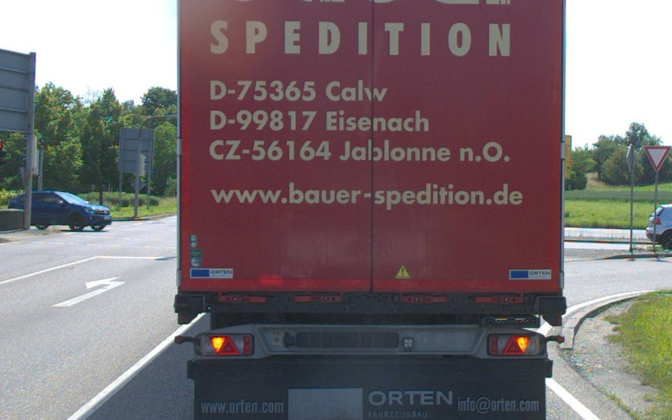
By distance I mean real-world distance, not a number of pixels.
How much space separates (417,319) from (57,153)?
232ft

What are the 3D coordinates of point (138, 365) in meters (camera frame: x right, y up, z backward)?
(-1.83, -1.37, -9.04)

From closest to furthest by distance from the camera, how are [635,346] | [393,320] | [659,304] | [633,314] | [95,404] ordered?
1. [95,404]
2. [393,320]
3. [635,346]
4. [633,314]
5. [659,304]

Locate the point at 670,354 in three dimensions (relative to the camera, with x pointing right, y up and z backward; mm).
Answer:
(3410, -1400, -9747)

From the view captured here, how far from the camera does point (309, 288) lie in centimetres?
634

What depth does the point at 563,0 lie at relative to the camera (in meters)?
6.25

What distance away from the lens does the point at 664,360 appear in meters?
9.58

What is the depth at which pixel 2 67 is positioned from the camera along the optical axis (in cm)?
3536

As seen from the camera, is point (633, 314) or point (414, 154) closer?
point (414, 154)

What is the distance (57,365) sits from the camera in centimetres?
902

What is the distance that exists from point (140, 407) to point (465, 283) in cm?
261

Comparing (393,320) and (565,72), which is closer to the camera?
(565,72)

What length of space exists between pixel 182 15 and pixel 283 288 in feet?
5.78

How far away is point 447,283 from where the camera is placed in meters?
6.31

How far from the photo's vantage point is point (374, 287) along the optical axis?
6288 mm

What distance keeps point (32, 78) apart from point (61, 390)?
100 feet

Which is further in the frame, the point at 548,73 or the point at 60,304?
the point at 60,304

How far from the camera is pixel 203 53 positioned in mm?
6297

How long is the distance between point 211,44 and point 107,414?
2663mm

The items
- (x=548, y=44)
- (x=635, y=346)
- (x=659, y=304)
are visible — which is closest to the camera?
(x=548, y=44)

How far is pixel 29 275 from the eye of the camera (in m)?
18.5

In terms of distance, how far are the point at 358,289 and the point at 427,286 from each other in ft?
1.53

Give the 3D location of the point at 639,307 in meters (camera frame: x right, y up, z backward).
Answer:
(4.63, -1.41, -14.59)
